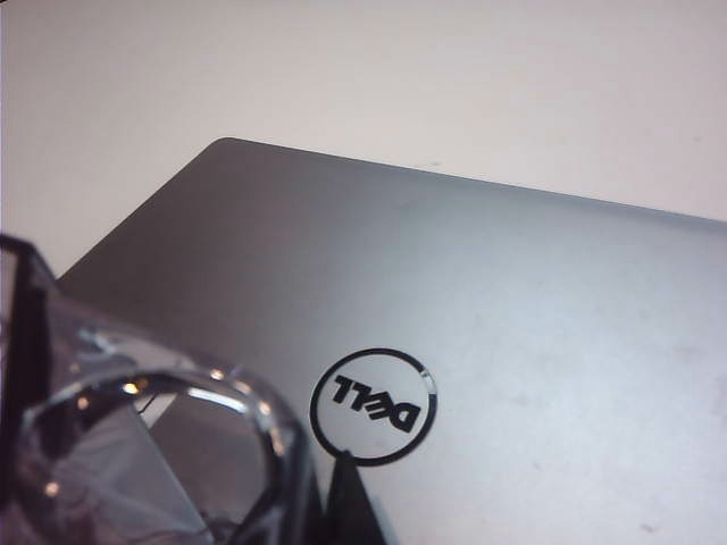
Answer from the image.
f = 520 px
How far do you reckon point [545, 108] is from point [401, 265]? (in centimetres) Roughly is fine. 16 centimetres
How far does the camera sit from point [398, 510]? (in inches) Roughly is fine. 5 inches
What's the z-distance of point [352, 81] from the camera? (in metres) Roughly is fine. 0.36 metres
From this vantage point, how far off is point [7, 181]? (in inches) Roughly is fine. 14 inches
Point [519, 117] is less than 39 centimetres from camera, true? Yes
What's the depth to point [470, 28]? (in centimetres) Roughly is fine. 38 centimetres
